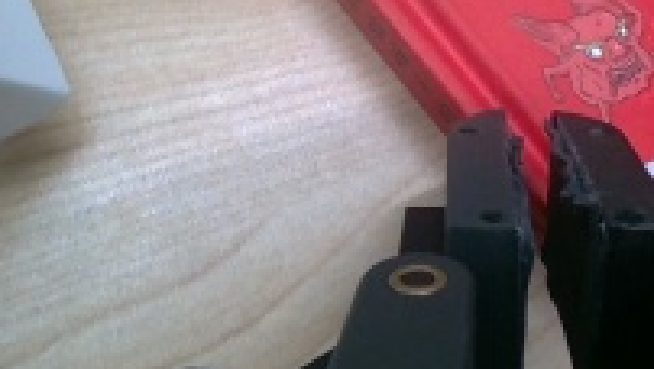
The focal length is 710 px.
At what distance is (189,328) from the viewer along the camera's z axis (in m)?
0.11

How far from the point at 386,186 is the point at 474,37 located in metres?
0.03

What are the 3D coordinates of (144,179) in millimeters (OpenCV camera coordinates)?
(-26, -1, 110)

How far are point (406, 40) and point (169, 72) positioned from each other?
1.51 inches

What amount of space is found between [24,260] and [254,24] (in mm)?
49

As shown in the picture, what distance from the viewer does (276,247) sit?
11.1 centimetres

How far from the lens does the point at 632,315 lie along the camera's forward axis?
6.9 cm

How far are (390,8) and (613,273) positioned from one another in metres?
0.05

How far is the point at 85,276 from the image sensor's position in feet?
0.35

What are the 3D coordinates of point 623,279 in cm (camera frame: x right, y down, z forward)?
(3.0, 1.0, 6.8)

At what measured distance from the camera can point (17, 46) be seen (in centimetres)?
9.4

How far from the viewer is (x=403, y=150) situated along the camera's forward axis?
119mm

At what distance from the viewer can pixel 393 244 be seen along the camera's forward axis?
4.49 inches

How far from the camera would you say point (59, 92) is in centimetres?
9.8

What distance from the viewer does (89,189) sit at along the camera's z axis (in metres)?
0.11

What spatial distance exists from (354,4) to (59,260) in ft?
0.19

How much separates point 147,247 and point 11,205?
0.02m

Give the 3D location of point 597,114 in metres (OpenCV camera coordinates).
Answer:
(0.041, -0.011, 0.101)
